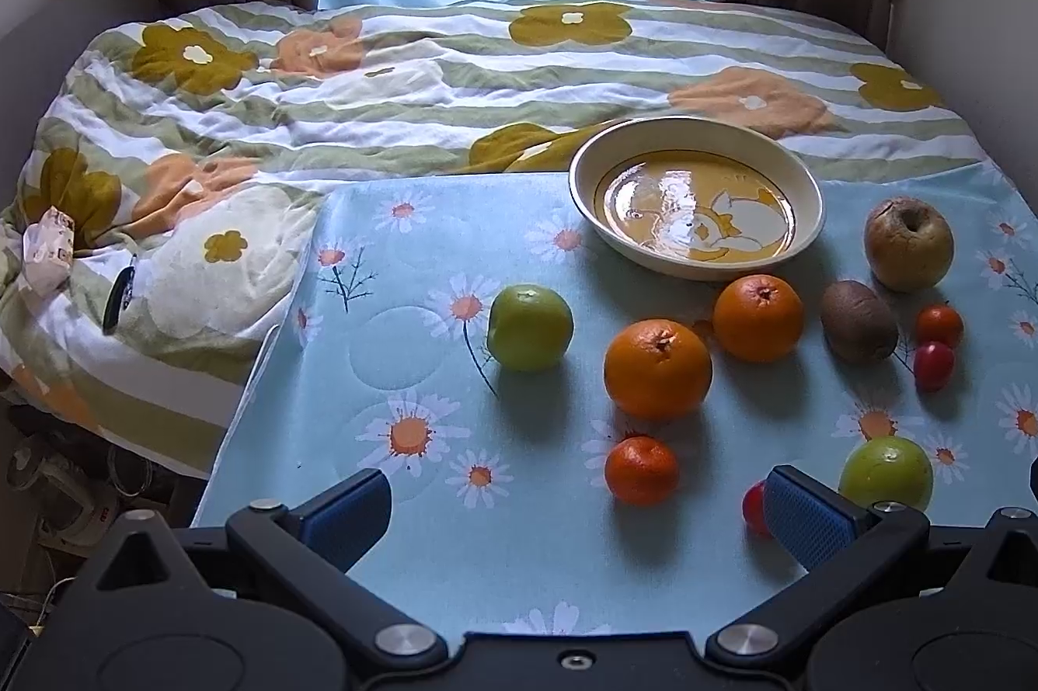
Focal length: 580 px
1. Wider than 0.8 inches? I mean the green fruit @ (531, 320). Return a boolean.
True
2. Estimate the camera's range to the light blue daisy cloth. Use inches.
11.5 inches
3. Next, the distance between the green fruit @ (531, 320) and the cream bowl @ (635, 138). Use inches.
9.4 inches
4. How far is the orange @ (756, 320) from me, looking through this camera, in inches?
13.2 inches
